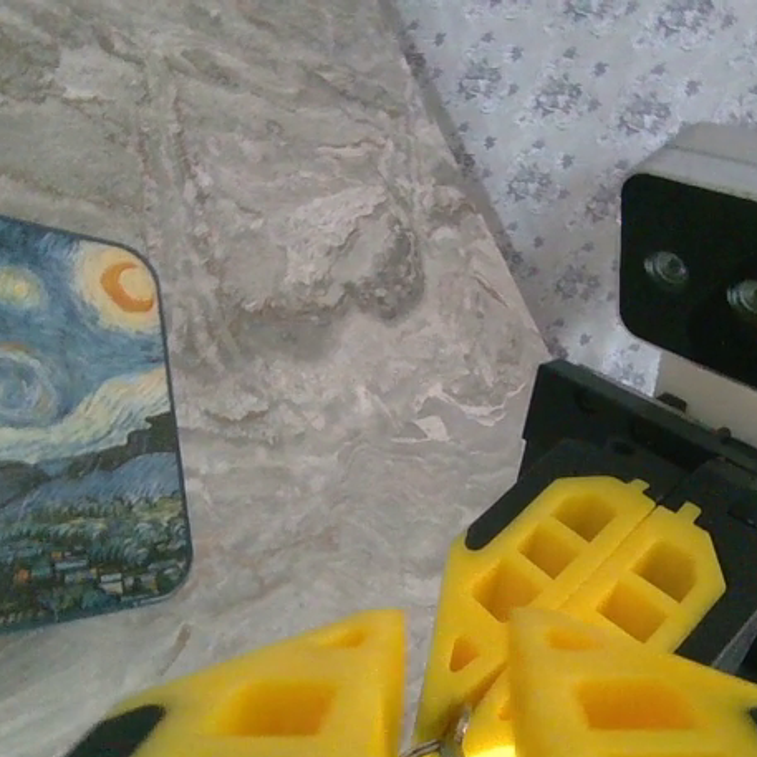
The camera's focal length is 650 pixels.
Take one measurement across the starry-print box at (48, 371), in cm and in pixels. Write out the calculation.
True span ≈ 12.7 cm
Opposite edges: (48, 229), (48, 621)
Span in the image = 621 − 229 = 392 px
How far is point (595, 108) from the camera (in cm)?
62.5
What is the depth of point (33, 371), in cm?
20.0
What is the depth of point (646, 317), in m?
0.143
